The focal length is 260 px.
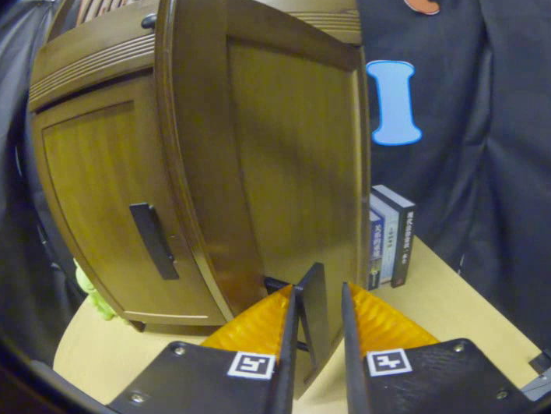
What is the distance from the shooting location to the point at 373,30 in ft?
1.71

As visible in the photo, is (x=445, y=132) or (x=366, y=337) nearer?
(x=366, y=337)

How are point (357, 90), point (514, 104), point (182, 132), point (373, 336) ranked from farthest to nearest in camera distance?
point (514, 104) > point (357, 90) > point (182, 132) > point (373, 336)

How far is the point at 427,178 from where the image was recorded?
26.84 inches

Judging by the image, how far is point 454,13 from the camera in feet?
1.51

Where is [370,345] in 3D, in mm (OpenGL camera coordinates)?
(33, -62, -78)

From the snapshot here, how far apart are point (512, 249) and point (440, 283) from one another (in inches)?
17.88

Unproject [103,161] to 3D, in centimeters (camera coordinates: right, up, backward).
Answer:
(-16.8, 4.3, -19.5)

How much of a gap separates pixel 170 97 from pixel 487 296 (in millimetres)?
1176

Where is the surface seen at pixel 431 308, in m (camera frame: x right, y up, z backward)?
(0.319, -0.260, -0.418)

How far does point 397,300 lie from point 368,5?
958 mm

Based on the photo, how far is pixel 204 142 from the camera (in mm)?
119

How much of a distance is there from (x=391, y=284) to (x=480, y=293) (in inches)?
24.96

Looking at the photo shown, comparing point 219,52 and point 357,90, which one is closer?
point 219,52

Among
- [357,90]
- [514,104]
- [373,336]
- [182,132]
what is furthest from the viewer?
[514,104]

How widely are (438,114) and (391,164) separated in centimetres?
24.7

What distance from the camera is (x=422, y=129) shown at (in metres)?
0.62

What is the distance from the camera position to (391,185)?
0.70m

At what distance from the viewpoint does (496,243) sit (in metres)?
0.65

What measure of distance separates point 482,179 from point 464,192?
0.10 m

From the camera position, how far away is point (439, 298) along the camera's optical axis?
1.433 feet

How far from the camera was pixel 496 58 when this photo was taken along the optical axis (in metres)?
0.47

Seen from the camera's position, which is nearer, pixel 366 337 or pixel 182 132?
pixel 366 337
